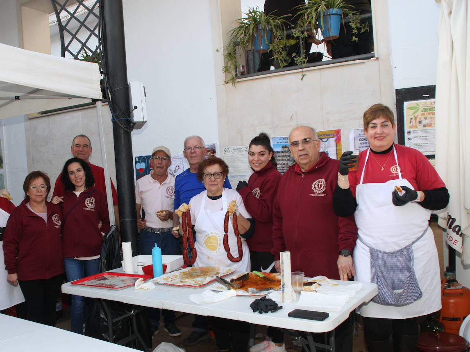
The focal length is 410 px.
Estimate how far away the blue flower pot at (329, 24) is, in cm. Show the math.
Edge pixels: (329, 8), (329, 40)
Actual size: about 36.3 cm
Apparent size = 40 - 8 = 32 px
Depth = focal length * actual size / apparent size = 410 * 36.3 / 32 = 465.1 cm
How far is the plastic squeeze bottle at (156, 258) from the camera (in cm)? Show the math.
Edge pixels: (155, 243), (158, 277)
Actual size: about 26.0 cm
Apparent size = sqrt((158 - 155)^2 + (277 - 243)^2) = 34 px
Depth = focal length * actual size / apparent size = 410 * 26.0 / 34 = 313.5 cm
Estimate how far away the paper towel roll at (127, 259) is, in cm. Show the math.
Edge pixels: (126, 241), (128, 273)
Actual size: about 26.8 cm
Apparent size = sqrt((128 - 126)^2 + (273 - 241)^2) = 32 px
Depth = focal length * actual size / apparent size = 410 * 26.8 / 32 = 343.4 cm
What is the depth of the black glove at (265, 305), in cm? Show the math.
Edge pixels: (251, 309), (281, 306)
Actual size: about 16.6 cm
Apparent size = sqrt((281 - 251)^2 + (309 - 306)^2) = 30 px
Depth = focal length * actual size / apparent size = 410 * 16.6 / 30 = 226.9 cm
